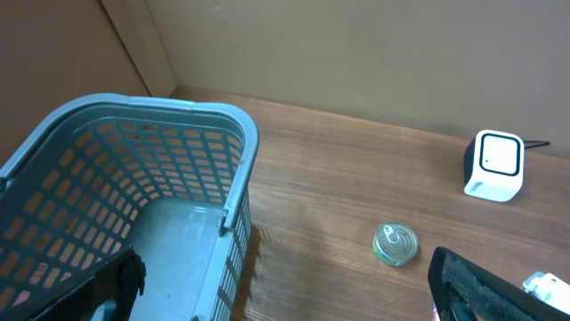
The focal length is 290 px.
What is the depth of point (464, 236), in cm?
55.6
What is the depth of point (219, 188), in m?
0.535
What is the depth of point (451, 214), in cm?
58.5
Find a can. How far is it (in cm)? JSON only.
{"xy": [394, 244], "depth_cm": 52.2}
